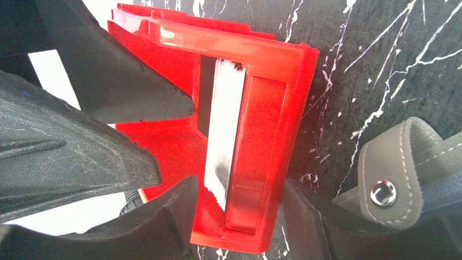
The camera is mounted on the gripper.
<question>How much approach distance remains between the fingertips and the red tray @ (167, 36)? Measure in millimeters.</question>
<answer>Approximately 25 mm.</answer>
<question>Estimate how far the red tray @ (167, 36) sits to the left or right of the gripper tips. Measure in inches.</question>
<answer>Left by 1.1 in.</answer>
